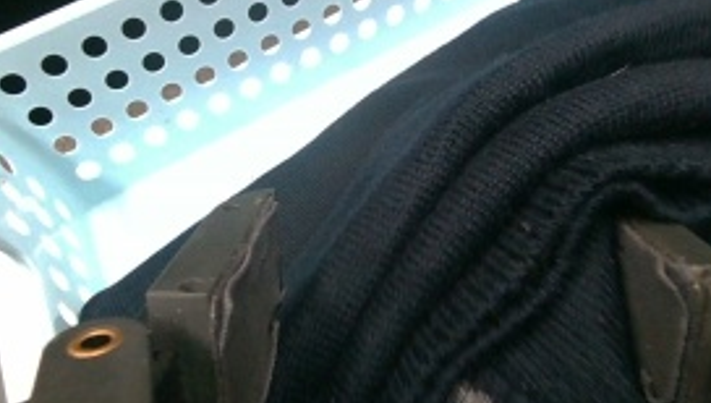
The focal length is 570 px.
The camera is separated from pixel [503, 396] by 7.9 centimeters.
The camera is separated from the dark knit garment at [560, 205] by 8.7 centimeters.
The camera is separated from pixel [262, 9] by 22.8 centimeters.
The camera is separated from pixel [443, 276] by 8.4 centimeters.
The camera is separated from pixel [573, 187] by 8.7 centimeters.
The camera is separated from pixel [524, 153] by 8.9 centimeters.
